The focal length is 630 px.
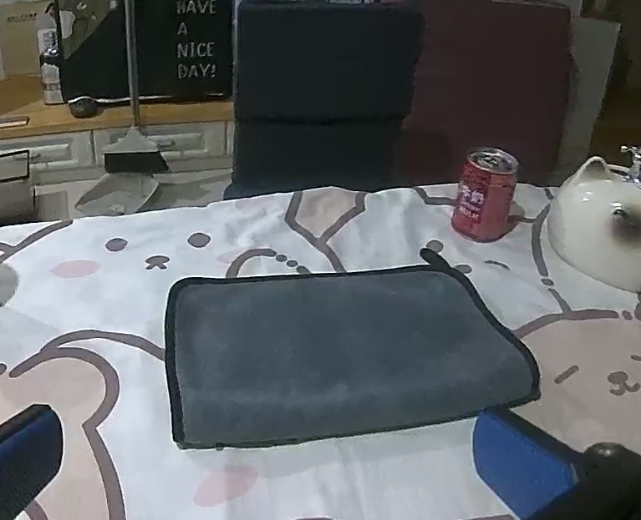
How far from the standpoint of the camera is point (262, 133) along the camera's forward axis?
1.296 meters

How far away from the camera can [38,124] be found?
6.527 ft

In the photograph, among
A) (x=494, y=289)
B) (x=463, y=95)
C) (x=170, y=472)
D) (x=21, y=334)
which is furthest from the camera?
(x=463, y=95)

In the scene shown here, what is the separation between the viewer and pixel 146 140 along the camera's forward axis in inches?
78.52

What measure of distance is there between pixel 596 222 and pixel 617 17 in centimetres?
220.1

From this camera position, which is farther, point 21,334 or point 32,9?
point 32,9

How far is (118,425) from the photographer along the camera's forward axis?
44.5cm

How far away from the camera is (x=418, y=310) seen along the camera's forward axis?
1.887 feet

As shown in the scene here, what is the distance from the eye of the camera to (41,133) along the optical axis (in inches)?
78.62

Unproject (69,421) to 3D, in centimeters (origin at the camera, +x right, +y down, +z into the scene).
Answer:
(-19.1, 12.5, 44.0)

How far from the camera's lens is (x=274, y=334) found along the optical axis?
20.92 inches

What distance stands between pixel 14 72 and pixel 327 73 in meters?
1.749

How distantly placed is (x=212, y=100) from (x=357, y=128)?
0.995 meters

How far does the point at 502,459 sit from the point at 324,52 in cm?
117.1

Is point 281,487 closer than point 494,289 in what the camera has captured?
Yes

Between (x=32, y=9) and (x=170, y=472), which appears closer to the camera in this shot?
(x=170, y=472)

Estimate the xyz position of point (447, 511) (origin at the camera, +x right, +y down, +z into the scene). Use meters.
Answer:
(0.092, 0.177, 0.411)

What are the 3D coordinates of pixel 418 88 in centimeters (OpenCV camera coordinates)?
(31.2, -53.7, 190.1)

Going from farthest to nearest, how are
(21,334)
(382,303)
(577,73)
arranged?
(577,73) → (382,303) → (21,334)

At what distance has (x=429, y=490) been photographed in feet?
1.394

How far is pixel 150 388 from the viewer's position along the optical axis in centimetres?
47.8

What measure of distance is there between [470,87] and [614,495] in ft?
6.751

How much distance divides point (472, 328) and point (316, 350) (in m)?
0.147
